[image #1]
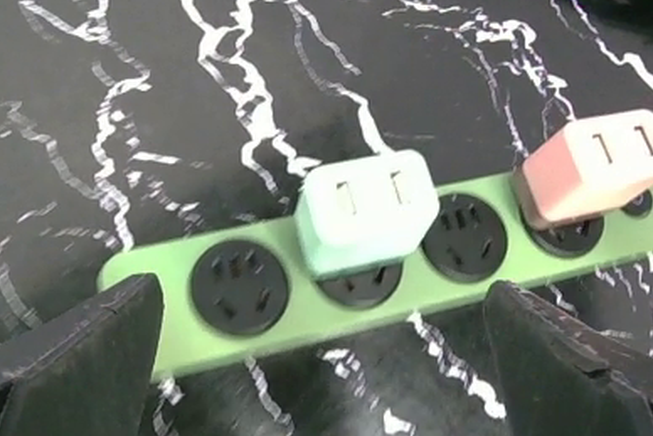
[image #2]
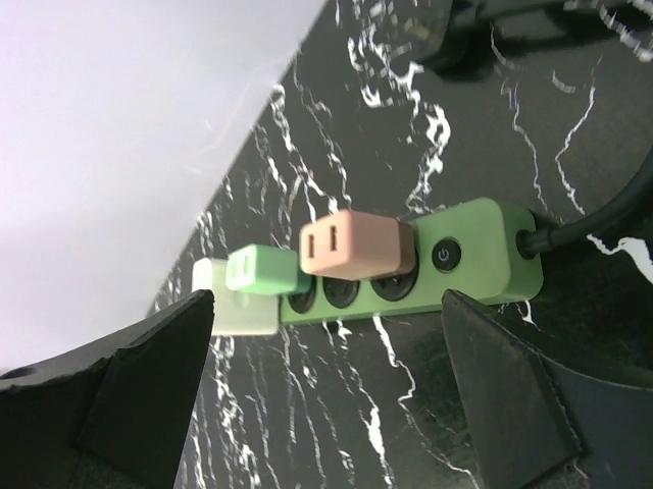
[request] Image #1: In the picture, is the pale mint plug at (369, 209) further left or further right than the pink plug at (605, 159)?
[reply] Left.
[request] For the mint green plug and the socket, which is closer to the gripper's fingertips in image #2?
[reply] The socket.
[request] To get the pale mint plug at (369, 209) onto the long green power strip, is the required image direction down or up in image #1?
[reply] Down.
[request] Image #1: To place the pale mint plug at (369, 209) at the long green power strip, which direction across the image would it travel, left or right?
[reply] Left.
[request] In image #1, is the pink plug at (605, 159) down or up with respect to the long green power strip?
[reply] Up.
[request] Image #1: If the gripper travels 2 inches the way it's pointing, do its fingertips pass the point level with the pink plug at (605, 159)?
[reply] Nope.
